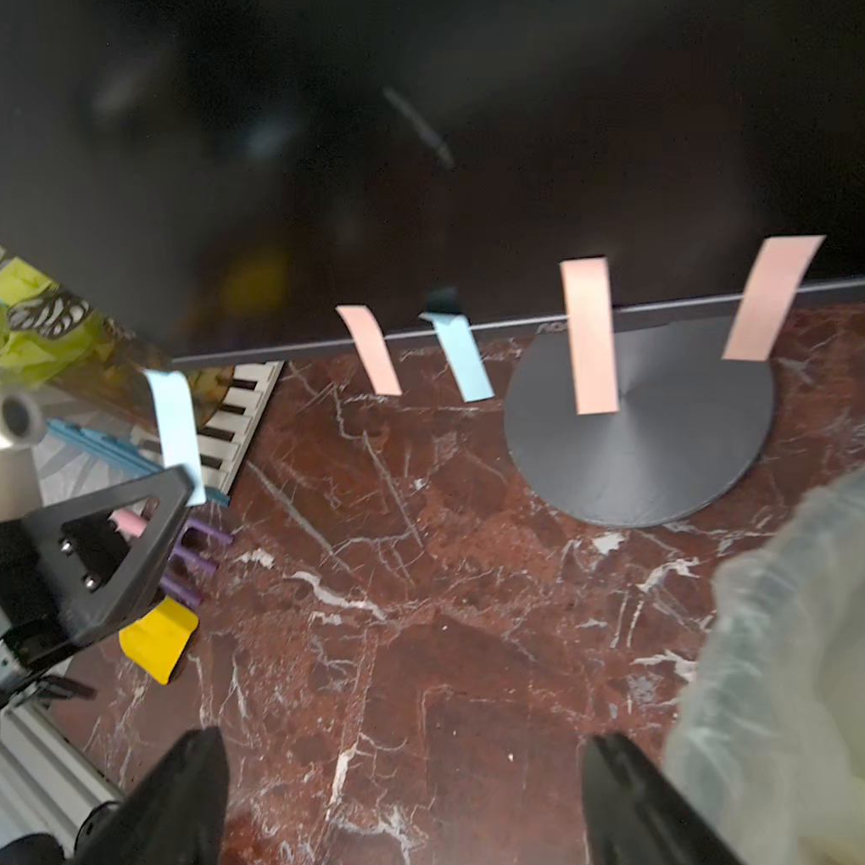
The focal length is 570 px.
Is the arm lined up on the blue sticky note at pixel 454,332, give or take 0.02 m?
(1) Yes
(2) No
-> 2
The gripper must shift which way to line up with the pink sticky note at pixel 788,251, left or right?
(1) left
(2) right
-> 2
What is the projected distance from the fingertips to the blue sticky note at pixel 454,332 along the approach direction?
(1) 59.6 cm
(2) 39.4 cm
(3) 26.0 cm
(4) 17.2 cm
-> 3
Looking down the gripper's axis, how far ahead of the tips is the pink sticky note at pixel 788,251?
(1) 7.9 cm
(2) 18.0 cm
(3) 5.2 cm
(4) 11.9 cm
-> 2
